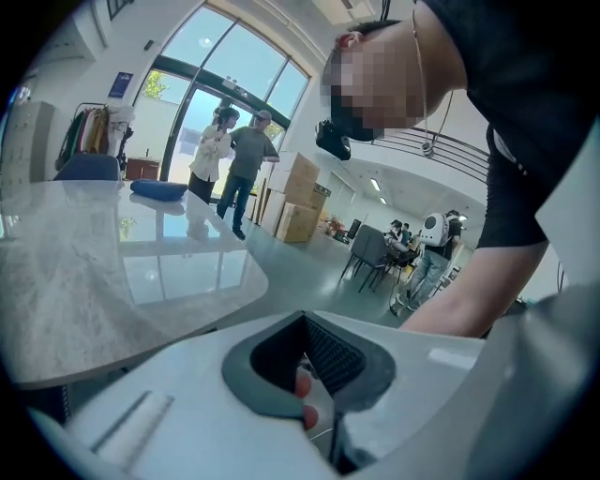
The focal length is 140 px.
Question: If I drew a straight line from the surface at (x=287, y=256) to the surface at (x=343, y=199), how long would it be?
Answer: 5.15 meters

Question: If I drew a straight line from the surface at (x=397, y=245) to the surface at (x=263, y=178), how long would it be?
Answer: 2.55 meters

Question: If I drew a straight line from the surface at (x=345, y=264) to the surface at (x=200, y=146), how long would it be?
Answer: 2.61 meters

